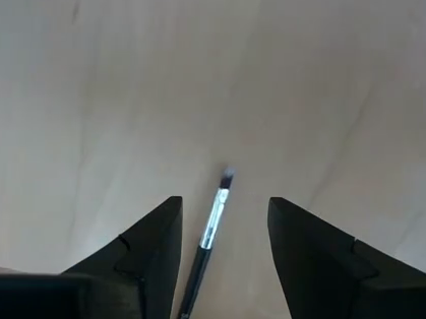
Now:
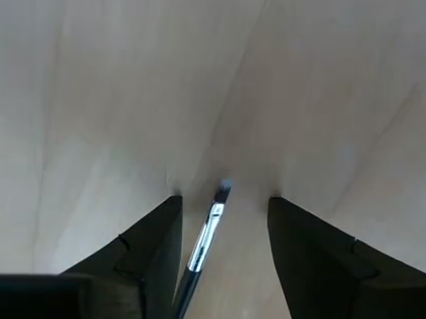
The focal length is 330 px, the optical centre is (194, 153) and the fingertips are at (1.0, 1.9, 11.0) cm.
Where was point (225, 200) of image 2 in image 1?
[229, 186]
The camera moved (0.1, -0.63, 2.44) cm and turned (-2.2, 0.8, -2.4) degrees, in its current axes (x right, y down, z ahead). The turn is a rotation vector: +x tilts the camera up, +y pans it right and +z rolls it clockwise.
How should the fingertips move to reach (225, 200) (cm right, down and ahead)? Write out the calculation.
Same point in image 1: (229, 186)
Lens distortion: small
With the camera's turn undone = (229, 186) rotated by (2.2, -0.8, 2.4) degrees = (223, 175)
Shift in y = 175 − 200 = -25 px
Pixels from centre = 175 − 153 = 22 px
Depth = (focal length × move down − pixels from centre × move ahead) ÷ shift = (330 × (-0.63) − 22 × 2.44) ÷ (-25) = (-207.9 − 53.68) ÷ (-25) = -261.58 ÷ (-25) = 10.5 cm
Right of the camera = (x − centre x) × depth ÷ focal length = (225 − 194) × 10.5 ÷ 330 = 1.0 cm
Down from the camera = (y − centre y) × depth ÷ focal length = (200 − 153) × 10.5 ÷ 330 = 1.5 cm
Offset = (right, down, depth) − fingertips = (1.0, 1.5, 10.5) − (1.0, 1.9, 11.0) = (0.0, -0.4, -0.5) cm
Between the fingers? yes
